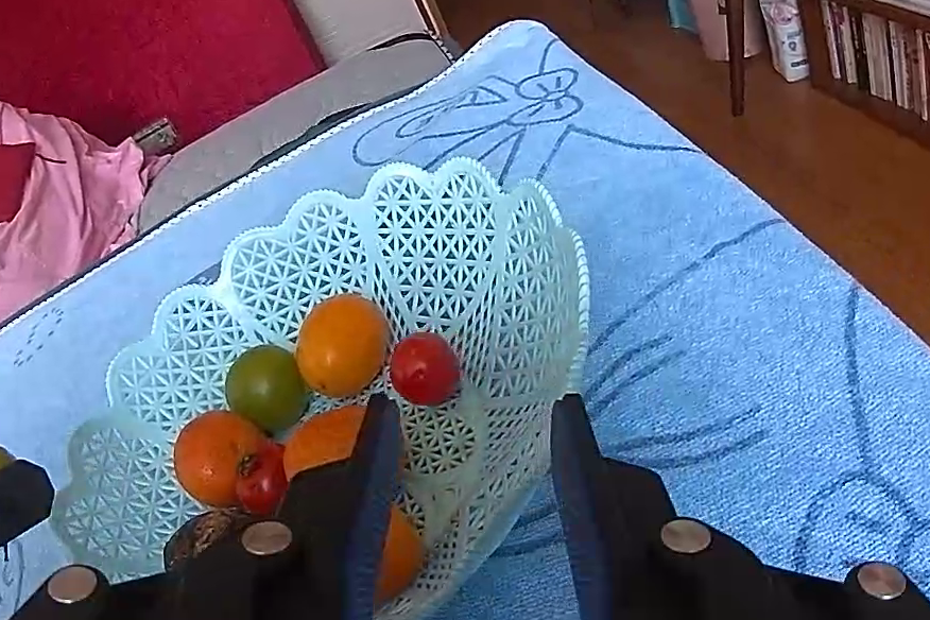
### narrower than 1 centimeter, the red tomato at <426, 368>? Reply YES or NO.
NO.

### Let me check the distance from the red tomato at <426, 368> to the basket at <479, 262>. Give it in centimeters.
It's about 4.7 centimeters.

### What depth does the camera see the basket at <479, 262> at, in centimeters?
Around 24.9 centimeters.

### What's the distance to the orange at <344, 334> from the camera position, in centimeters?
Around 24.6 centimeters.

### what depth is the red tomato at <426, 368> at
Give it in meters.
Somewhere near 0.226 meters.

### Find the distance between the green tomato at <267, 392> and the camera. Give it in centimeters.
It's about 24.6 centimeters away.

